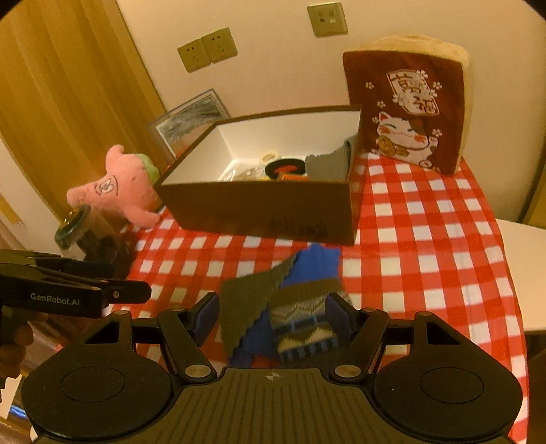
The spot at pixel (164, 260) and the spot at pixel (143, 64): which one is nearer to the camera?
Answer:
the spot at pixel (164, 260)
Which one is deeper in the image, the spot at pixel (107, 180) or the spot at pixel (305, 216)?
Answer:
the spot at pixel (107, 180)
The spot at pixel (79, 301) and the spot at pixel (371, 302): how much farther off is the second one?
Answer:
about 174 millimetres
depth from camera for the spot at pixel (369, 50)
Answer:
about 326 millimetres
